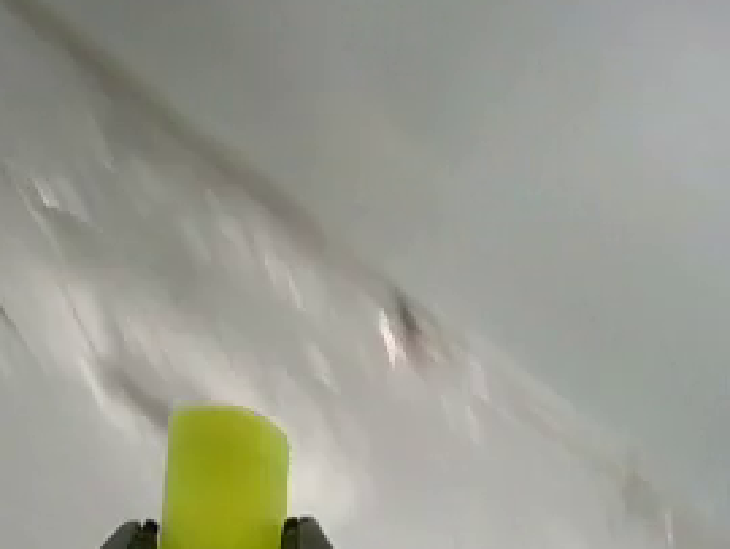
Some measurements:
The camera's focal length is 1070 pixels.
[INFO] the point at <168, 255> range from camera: 19 cm
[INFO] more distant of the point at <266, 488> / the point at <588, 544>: the point at <588, 544>
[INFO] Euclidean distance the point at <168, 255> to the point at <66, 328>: 3 cm
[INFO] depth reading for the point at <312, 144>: 17 cm
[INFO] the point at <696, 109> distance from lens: 15 cm
